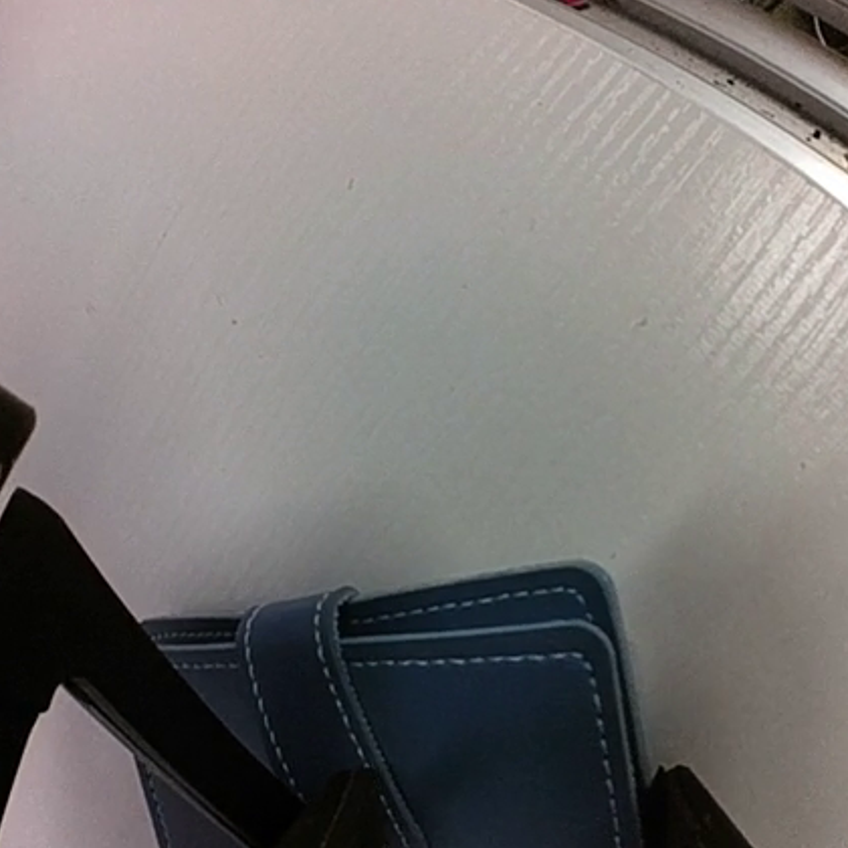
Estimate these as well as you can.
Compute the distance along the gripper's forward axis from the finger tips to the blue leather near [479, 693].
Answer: Around 0.7 centimetres.
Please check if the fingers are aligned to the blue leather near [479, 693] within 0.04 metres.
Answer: Yes.
